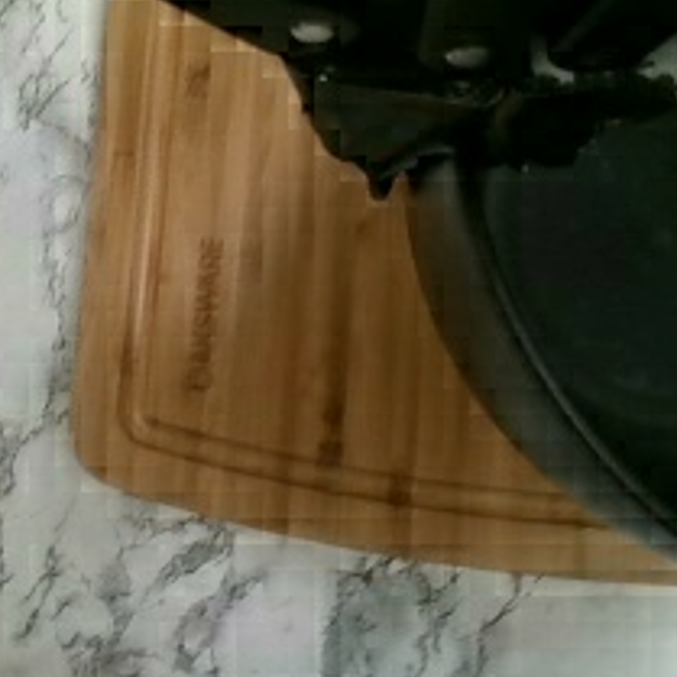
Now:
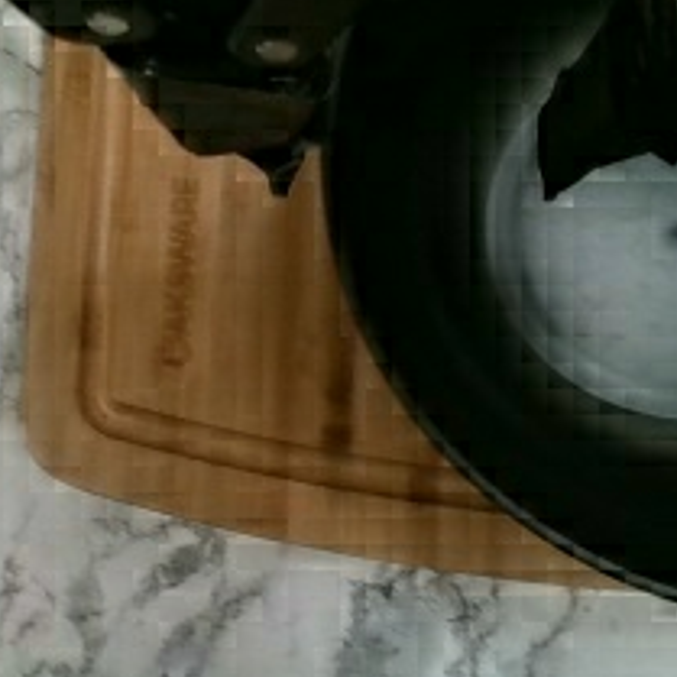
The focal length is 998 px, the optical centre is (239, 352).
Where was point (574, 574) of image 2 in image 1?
[519, 566]
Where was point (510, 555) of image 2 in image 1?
[467, 549]
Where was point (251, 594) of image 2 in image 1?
[253, 579]
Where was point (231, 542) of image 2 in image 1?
[238, 536]
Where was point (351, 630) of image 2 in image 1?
[337, 610]
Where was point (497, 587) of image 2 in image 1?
[455, 576]
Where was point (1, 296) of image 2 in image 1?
[49, 329]
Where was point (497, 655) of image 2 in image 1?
[454, 631]
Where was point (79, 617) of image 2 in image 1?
[109, 597]
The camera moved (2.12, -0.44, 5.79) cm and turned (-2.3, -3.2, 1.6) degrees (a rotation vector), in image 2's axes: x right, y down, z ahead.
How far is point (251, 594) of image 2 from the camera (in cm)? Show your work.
In image 1: (253, 579)
Lens distortion: small
Without the rotation = (253, 579) rotated by (2.3, 3.2, -1.6) degrees = (314, 536)
Parallax in x = 314 - 251 = 63 px
Pixels from centre = 314 - 239 = 75 px
Depth = (focal length * move right - pixels from centre * move ahead) / parallax = (998 * 2.12 - 75 * 5.79) / 63 = (2115.76 - 434.25) / 63 = 1681.51 / 63 = 26.7 cm
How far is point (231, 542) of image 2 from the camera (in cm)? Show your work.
In image 1: (238, 536)
Lens distortion: small
Without the rotation = (238, 536) rotated by (2.3, 3.2, -1.6) degrees = (298, 494)
Parallax in x = 298 - 231 = 67 px
Pixels from centre = 298 - 239 = 59 px
Depth = (focal length * move right - pixels from centre * move ahead) / parallax = (998 * 2.12 - 59 * 5.79) / 67 = (2115.76 - 341.61) / 67 = 1774.15 / 67 = 26.5 cm
